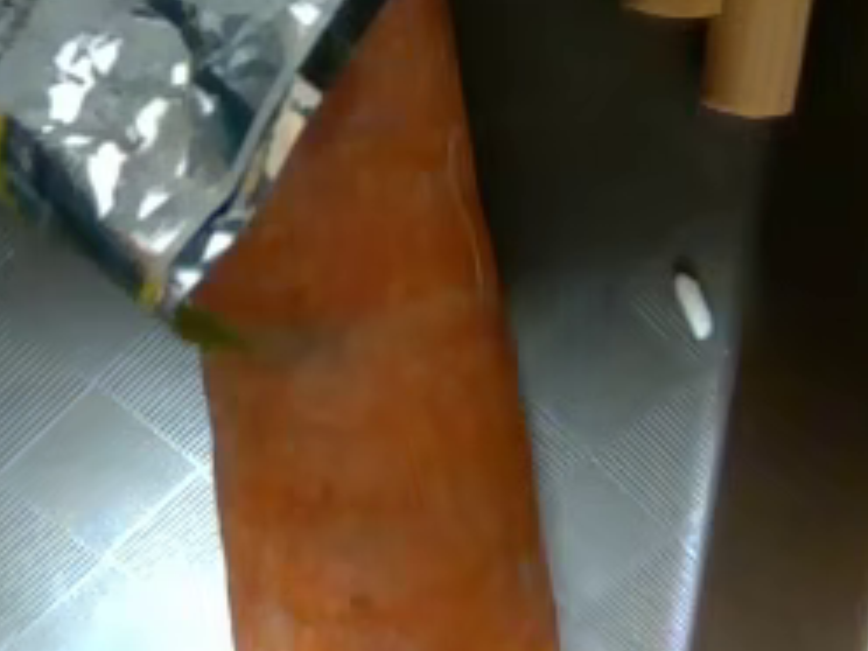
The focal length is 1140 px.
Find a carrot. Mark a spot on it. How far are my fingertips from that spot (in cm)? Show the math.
Where the fingertips would meet: pixel (403, 647), depth: about 9.5 cm
Carrot: pixel (379, 498), depth: about 7.7 cm
Ahead = object depth - fingertip depth = 7.7 - 9.5 = -1.8 cm
Right of the fingertips: about -0.1 cm
Down from the fingertips: about -1.6 cm
Total distance = sqrt(ahead^2 + right^2 + down^2) = sqrt((-1.8)^2 + (-0.1)^2 + (-1.6)^2) = 2.4 cm
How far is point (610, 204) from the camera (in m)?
0.10
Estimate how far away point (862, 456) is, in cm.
9.4
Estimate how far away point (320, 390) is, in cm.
7.5
